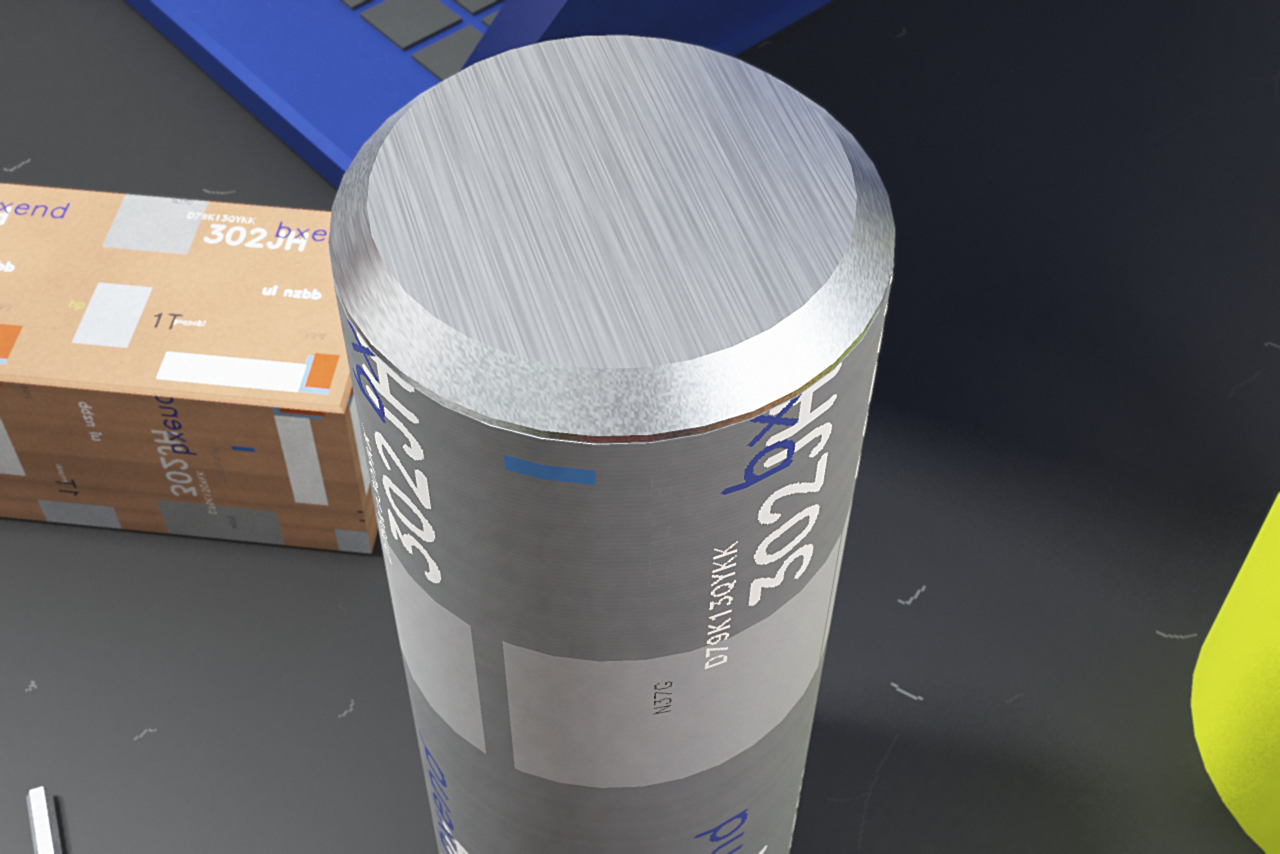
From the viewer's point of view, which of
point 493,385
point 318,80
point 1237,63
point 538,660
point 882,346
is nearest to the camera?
point 493,385

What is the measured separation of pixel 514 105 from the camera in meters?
0.161

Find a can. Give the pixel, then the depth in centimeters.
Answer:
(612,433), 14.0 centimeters

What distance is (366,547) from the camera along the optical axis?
0.948 ft

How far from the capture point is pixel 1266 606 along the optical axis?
0.789 feet

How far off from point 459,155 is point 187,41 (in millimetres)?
237

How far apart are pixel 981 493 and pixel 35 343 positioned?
164 mm

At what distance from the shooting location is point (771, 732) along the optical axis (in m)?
0.194

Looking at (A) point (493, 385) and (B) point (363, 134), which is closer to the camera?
(A) point (493, 385)

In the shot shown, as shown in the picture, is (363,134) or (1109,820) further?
(363,134)

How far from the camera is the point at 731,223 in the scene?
0.496 feet

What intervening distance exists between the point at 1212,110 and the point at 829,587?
0.231m

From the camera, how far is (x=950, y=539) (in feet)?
0.966

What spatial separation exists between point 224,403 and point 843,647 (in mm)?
109

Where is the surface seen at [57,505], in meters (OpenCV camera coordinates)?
(-0.101, 0.014, 0.290)

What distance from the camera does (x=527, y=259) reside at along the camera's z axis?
0.148m

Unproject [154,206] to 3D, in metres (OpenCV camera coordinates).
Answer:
(-0.084, -0.038, 0.289)

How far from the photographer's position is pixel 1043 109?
0.369 m
